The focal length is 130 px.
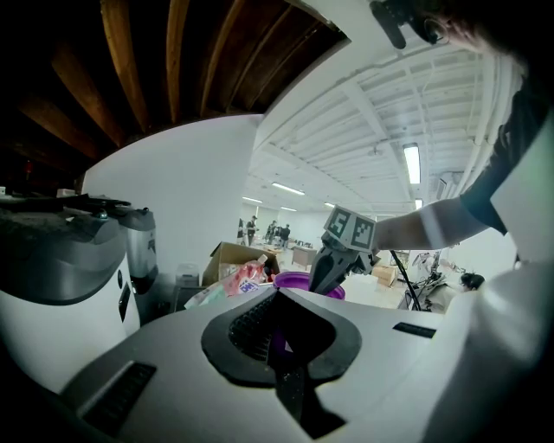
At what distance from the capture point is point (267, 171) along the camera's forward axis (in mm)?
3455

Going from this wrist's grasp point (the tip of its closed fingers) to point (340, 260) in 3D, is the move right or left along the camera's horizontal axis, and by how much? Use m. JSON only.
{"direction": "right", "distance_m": 0.122}

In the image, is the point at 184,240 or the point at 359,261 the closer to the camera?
the point at 359,261

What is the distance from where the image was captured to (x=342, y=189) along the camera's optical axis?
3.793 metres

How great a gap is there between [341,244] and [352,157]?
2.653m

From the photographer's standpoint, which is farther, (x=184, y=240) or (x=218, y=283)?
(x=184, y=240)

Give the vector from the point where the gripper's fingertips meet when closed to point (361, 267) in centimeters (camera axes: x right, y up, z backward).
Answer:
(17.1, -3.9, -12.8)

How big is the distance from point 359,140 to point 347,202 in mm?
3475

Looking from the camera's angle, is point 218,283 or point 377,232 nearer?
point 377,232

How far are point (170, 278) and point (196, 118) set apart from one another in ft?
5.474

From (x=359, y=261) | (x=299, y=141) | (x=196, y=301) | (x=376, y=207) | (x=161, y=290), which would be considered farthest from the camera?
(x=376, y=207)

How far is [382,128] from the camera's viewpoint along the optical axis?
106.6 centimetres

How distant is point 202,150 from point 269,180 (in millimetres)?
2942

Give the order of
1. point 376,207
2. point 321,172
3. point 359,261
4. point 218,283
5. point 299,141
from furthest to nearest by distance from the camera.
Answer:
point 376,207 → point 321,172 → point 299,141 → point 218,283 → point 359,261

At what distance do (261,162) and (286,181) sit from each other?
120.6 centimetres

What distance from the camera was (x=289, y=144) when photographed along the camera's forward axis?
7.152 ft

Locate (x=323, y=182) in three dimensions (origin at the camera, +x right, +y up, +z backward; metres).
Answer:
(1.344, 1.177, -3.492)

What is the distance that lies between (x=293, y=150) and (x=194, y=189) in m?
2.001

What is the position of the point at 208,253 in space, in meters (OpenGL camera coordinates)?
(-0.738, -0.332, -1.322)

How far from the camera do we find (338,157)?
227.9 cm

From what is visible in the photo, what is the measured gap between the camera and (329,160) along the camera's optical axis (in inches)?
96.83

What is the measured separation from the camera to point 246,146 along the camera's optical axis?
1433mm

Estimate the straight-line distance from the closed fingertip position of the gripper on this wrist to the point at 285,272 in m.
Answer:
0.253

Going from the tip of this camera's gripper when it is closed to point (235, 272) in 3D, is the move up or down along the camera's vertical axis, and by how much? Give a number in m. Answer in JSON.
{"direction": "down", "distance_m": 0.084}

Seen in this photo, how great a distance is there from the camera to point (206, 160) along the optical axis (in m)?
1.191

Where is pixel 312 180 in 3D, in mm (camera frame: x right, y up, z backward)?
(1031, 1231, -3549)

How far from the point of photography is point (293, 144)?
7.111 feet
